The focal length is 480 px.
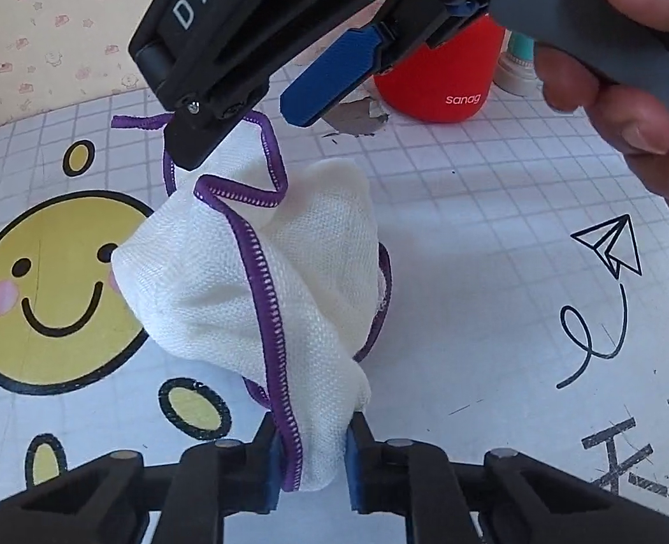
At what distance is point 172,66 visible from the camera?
84 mm

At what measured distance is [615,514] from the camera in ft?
0.20

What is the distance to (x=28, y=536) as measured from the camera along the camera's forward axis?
52 mm

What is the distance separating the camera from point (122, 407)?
0.17 meters

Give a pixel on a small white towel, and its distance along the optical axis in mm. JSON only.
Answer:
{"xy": [217, 289], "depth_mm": 139}

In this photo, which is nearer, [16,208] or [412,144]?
[16,208]

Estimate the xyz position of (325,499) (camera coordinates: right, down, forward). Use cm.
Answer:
(-0.3, 8.3, 15.9)

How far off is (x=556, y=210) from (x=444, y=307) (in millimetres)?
109

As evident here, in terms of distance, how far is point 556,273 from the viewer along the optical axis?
0.762ft

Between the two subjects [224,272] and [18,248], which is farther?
[18,248]

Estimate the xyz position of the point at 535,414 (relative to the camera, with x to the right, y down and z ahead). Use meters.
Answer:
(0.088, 0.060, 0.186)

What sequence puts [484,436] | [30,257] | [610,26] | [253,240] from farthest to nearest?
[30,257] → [484,436] → [253,240] → [610,26]

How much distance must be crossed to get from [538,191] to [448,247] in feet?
0.27

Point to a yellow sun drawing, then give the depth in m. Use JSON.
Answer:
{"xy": [45, 289], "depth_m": 0.197}

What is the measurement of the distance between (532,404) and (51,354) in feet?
0.70

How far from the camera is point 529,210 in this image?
0.26 m

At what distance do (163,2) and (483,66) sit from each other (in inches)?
9.20

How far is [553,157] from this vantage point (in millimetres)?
288

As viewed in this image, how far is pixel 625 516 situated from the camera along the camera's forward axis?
0.06m

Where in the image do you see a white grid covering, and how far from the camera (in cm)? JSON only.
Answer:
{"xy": [446, 276], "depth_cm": 22.2}
